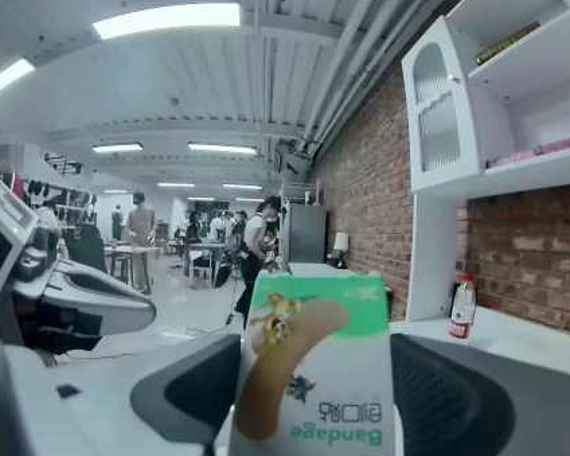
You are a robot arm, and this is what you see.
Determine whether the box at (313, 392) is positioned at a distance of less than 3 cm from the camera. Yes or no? No.
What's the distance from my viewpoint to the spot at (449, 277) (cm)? 66.9 cm.
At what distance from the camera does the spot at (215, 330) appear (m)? 2.082 m.
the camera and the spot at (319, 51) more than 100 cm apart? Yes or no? Yes.
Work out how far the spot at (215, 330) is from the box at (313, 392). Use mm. 2411 mm.
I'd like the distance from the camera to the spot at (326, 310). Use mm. 88 mm.
